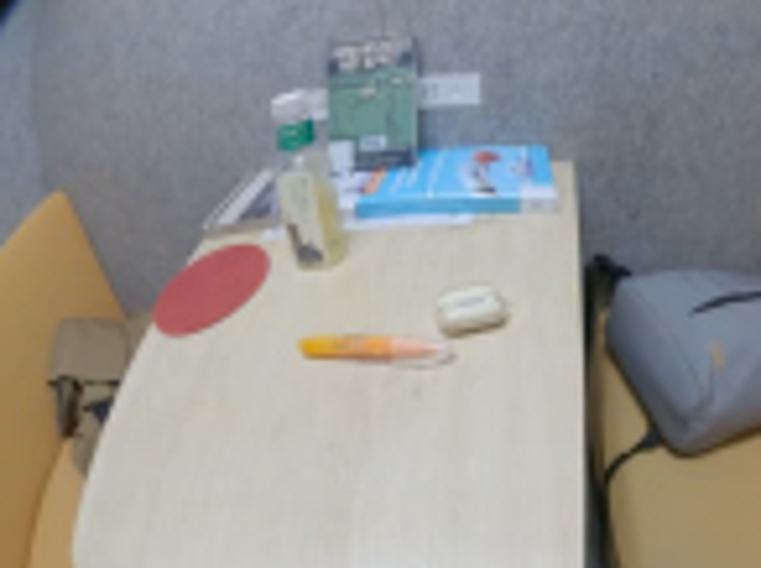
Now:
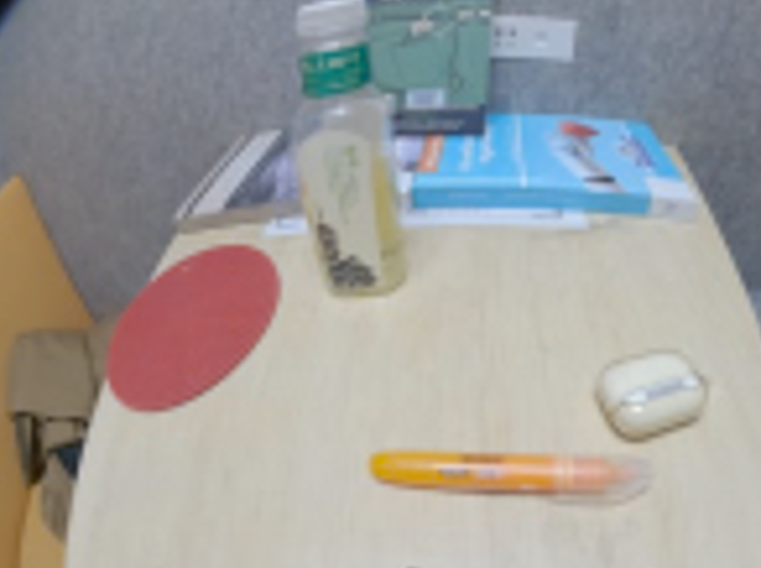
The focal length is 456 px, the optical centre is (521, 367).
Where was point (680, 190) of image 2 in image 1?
[546, 191]
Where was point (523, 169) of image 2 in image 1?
[431, 187]
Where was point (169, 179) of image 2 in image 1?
[196, 202]
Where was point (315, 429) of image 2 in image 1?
[276, 336]
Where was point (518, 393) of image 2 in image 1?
[391, 314]
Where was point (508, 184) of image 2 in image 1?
[419, 198]
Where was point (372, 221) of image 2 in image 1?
[318, 221]
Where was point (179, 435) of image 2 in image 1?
[198, 345]
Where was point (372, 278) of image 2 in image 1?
[322, 258]
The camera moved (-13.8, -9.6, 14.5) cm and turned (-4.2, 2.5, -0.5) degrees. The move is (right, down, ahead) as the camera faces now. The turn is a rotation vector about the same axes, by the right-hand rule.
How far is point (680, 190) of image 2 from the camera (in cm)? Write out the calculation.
In image 1: (546, 191)
Lens distortion: too large to triangulate
Depth ≈ 38.5 cm
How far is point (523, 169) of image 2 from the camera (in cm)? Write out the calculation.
In image 1: (431, 187)
Lens distortion: too large to triangulate
Depth ≈ 38.1 cm
